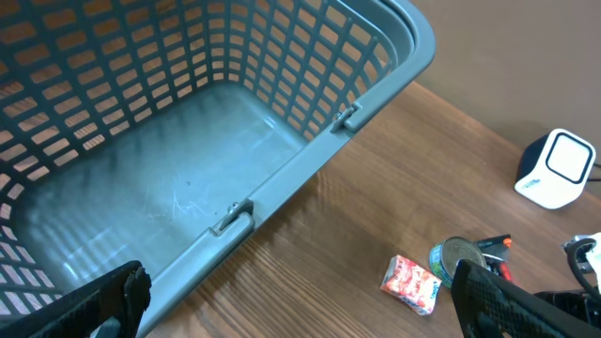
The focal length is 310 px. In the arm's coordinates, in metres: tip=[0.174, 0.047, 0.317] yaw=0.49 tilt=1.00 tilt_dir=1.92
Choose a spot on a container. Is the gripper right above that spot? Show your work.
Container: pixel (184, 103)
Where the gripper would land: (241, 327)
Error right in the picture ~ -0.122 m
Error up in the picture ~ 0.307 m
Picture right, in the arm's axes = (cos(yaw), sin(yaw)) = (cos(0.49), sin(0.49)) = (0.882, 0.471)
Picture up, in the arm's axes = (-sin(yaw), cos(yaw)) = (-0.471, 0.882)
Move = error right * picture right + error up * picture up = -0.122 * (0.882, 0.471) + 0.307 * (-0.471, 0.882) = (-0.252, 0.213) m
Goal = tip + move = (0.174, 0.047) + (-0.252, 0.213) = (-0.078, 0.260) m
Distance to move = sqrt((-0.252)**2 + 0.213**2) = 0.330 m
Lined up (within 0.02 m)? 0.330 >= 0.02, so no
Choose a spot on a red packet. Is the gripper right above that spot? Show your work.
Red packet: pixel (411, 284)
Where the gripper would land: (241, 327)
Error right in the picture ~ 0.222 m
Error up in the picture ~ 0.055 m
Picture right, in the arm's axes = (cos(yaw), sin(yaw)) = (cos(0.49), sin(0.49)) = (0.882, 0.471)
Picture up, in the arm's axes = (-sin(yaw), cos(yaw)) = (-0.471, 0.882)
Move = error right * picture right + error up * picture up = 0.222 * (0.882, 0.471) + 0.055 * (-0.471, 0.882) = (0.170, 0.153) m
Goal = tip + move = (0.174, 0.047) + (0.170, 0.153) = (0.344, 0.200) m
Distance to move = sqrt(0.170**2 + 0.153**2) = 0.229 m
Lined up (within 0.02 m)? 0.229 >= 0.02, so no
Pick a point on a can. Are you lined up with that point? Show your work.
Can: pixel (455, 249)
Where the gripper would land: (241, 327)
Error right in the picture ~ 0.307 m
Error up in the picture ~ 0.110 m
Picture right, in the arm's axes = (cos(yaw), sin(yaw)) = (cos(0.49), sin(0.49)) = (0.882, 0.471)
Picture up, in the arm's axes = (-sin(yaw), cos(yaw)) = (-0.471, 0.882)
Move = error right * picture right + error up * picture up = 0.307 * (0.882, 0.471) + 0.110 * (-0.471, 0.882) = (0.219, 0.242) m
Goal = tip + move = (0.174, 0.047) + (0.219, 0.242) = (0.393, 0.289) m
Distance to move = sqrt(0.219**2 + 0.242**2) = 0.326 m
Lined up (within 0.02 m)? 0.326 >= 0.02, so no
